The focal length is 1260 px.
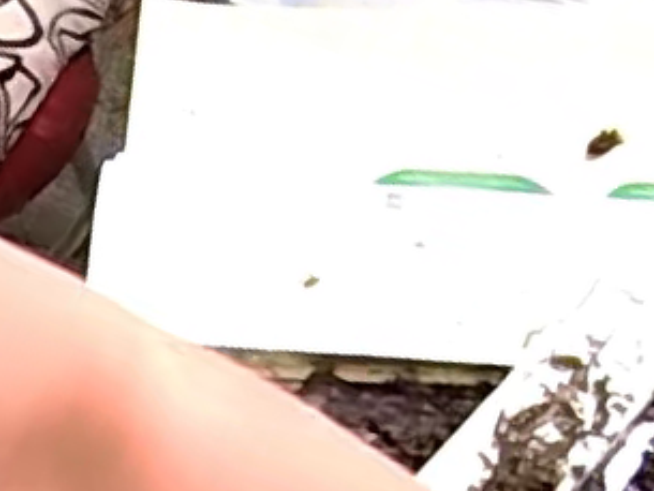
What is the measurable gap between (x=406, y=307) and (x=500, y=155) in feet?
0.471

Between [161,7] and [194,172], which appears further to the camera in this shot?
[161,7]

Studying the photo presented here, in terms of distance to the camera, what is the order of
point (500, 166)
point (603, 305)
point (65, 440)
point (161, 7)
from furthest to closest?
point (161, 7) → point (500, 166) → point (603, 305) → point (65, 440)

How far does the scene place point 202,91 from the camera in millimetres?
931

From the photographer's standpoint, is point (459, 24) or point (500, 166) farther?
point (459, 24)

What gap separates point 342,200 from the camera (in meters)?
0.848

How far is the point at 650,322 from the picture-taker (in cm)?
78.7

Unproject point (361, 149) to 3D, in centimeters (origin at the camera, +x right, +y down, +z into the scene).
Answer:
(2.4, -6.7, 87.8)

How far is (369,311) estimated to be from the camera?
80.6 cm

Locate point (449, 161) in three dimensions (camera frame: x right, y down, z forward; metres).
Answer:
(0.084, -0.058, 0.873)

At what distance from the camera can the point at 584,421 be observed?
76.0cm

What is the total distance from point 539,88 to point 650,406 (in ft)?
0.839

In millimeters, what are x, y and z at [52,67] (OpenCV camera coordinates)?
(-249, -161, 1126)

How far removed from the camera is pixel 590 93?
0.944 metres

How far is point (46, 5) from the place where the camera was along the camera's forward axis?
3.787ft

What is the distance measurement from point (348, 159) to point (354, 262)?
3.51 inches

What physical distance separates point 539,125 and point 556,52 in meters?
0.092

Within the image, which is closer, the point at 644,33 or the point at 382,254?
the point at 382,254

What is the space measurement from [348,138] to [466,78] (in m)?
0.114

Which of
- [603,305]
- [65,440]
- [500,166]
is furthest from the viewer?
[500,166]

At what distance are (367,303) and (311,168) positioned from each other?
0.383ft

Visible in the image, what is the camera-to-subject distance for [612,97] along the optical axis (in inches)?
37.10

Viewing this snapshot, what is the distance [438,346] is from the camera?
0.798m
